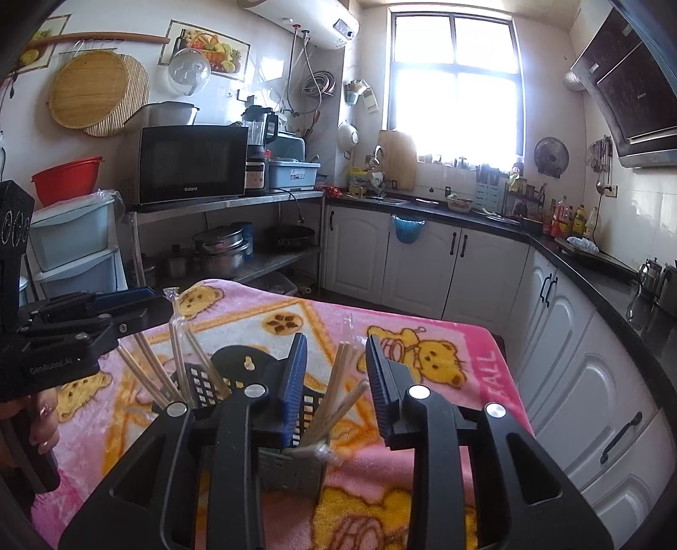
| point <357, 59> camera range | 1585 mm |
| foreground pick, point <315, 270> vs point <518, 305> | Point <518, 305> |
| point <181, 241> z distance from camera | 1129 mm |
| estimated 3D distance, point <181, 241> to point <364, 155> | 1493 mm |
| distance point <140, 156> to point <357, 59> | 1930 mm |
